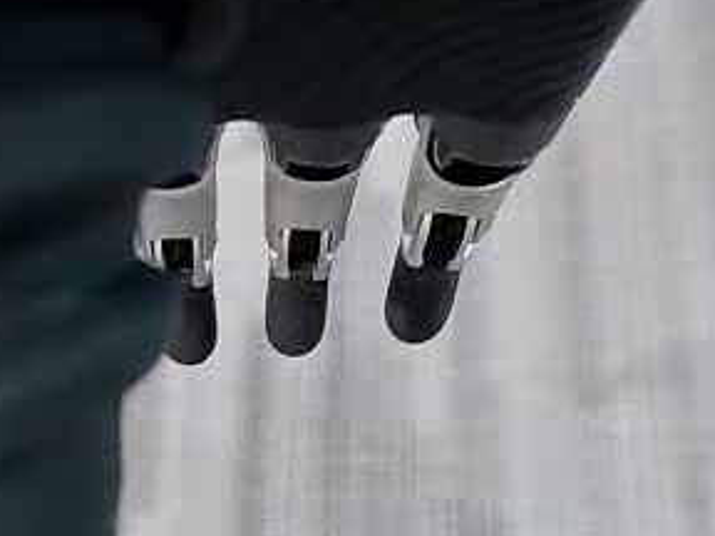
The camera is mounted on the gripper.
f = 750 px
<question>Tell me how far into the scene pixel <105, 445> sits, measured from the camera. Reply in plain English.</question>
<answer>Close to 59 mm.</answer>
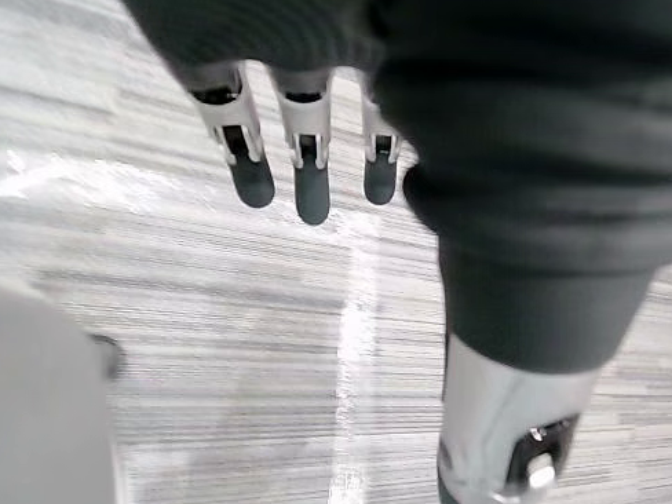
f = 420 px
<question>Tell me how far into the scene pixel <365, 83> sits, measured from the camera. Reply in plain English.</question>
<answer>Close to 71 mm.</answer>
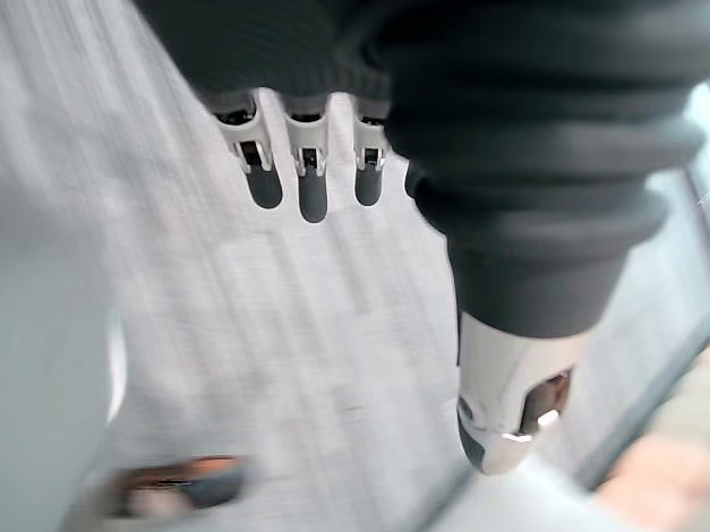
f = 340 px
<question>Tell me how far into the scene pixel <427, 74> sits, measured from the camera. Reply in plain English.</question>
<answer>Close to 53 mm.</answer>
